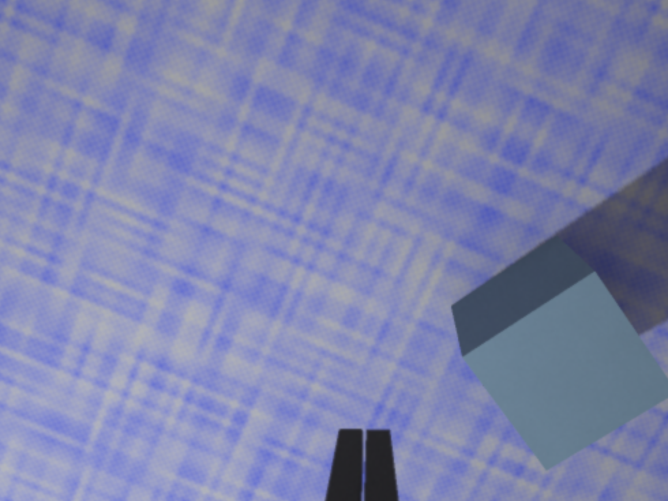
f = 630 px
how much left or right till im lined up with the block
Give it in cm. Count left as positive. -5.7
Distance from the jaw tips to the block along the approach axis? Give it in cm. 5.9
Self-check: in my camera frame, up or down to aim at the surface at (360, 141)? up
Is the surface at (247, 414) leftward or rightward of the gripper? left
